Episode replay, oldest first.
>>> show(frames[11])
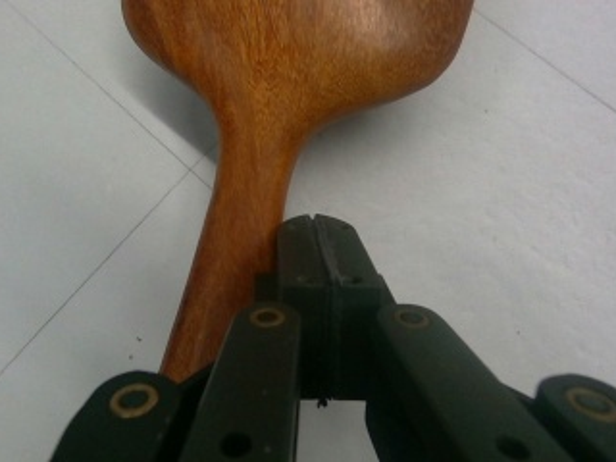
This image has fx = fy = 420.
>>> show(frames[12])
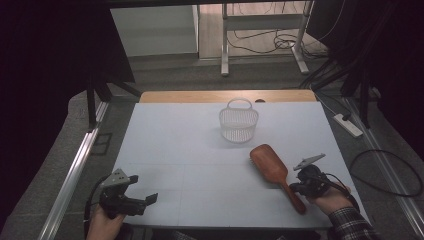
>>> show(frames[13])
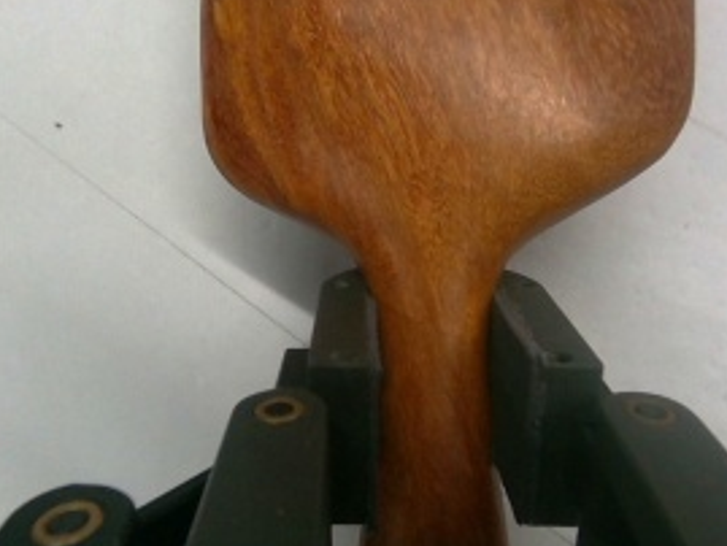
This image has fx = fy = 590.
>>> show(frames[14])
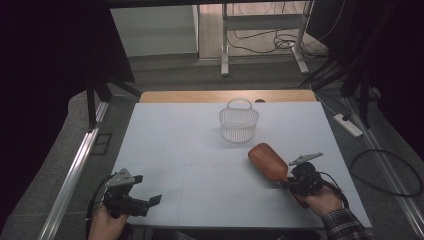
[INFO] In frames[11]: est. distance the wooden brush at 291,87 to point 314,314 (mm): 44
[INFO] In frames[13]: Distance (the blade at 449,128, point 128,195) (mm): 97
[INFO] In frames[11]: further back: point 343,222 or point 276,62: point 343,222
